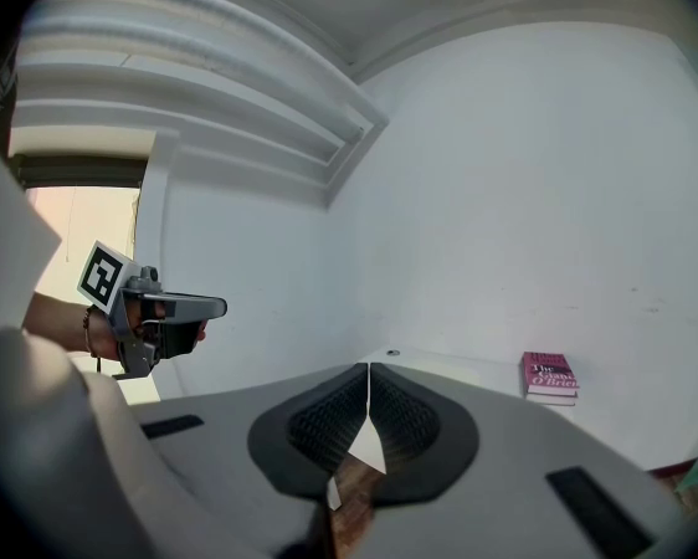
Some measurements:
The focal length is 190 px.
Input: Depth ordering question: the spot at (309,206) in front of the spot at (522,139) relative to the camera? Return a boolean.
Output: false
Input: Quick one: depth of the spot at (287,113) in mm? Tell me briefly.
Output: Roughly 829 mm from the viewpoint.
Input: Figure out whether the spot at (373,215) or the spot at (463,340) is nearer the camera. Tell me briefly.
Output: Looks like the spot at (463,340).
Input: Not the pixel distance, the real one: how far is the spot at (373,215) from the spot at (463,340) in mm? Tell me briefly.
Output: Roughly 795 mm.
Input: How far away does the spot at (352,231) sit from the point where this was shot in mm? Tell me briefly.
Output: Looks like 1131 mm.
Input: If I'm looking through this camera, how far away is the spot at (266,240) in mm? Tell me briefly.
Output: Estimated at 981 mm.
